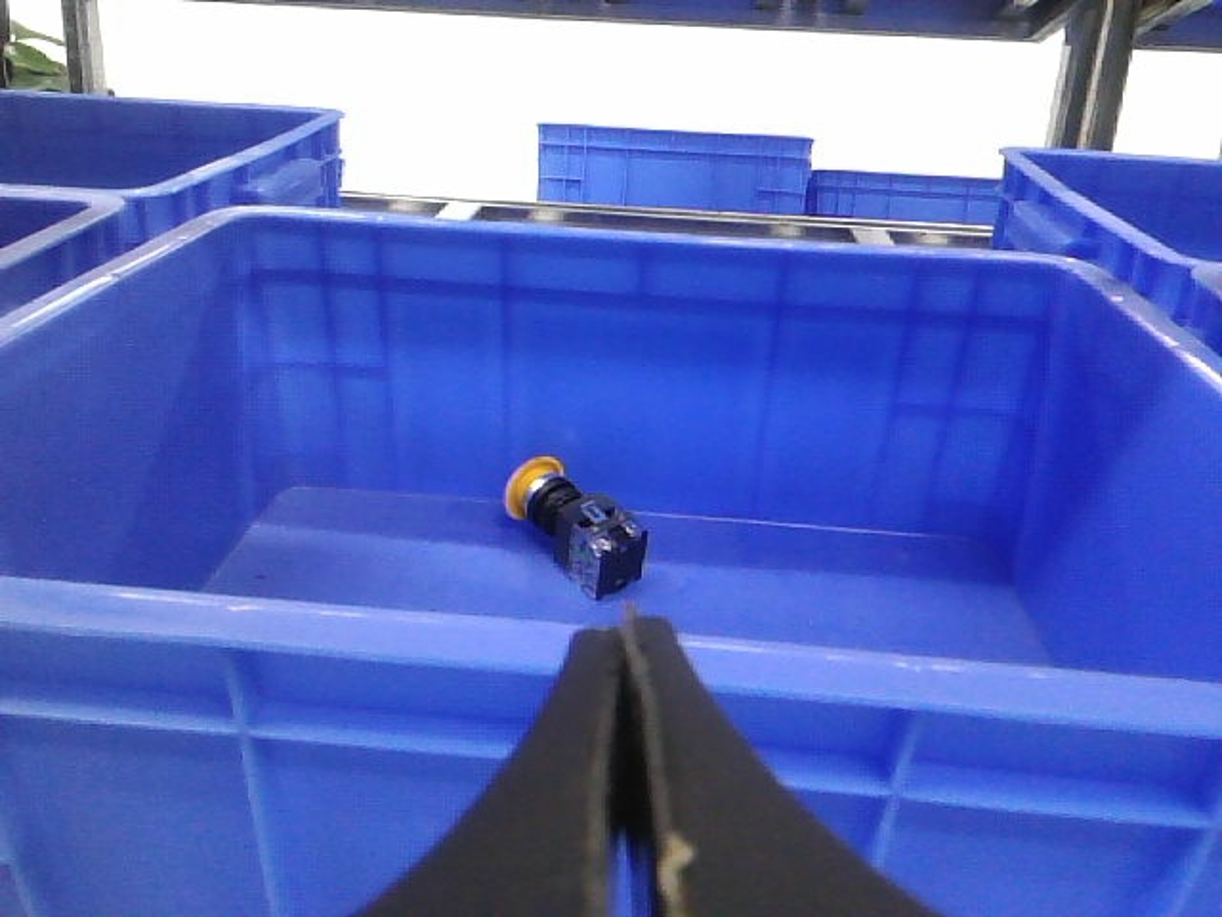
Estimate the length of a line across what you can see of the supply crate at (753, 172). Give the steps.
True size ≈ 41.9 cm
Edge pixels: (539, 161), (806, 176)
Size in the image = √((806 - 539)² + (176 - 161)²) = 267 px
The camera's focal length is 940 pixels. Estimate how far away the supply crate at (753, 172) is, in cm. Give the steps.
Depth = focal length × true size / size in the image = 940 × 41.9 / 267 = 147.5 cm
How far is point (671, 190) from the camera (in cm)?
148.6
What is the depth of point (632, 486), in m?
0.521
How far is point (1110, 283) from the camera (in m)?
0.420
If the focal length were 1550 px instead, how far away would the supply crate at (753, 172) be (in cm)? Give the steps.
Depth = focal length × true size / size in the image = 1550 × 41.9 / 267 = 243.2 cm
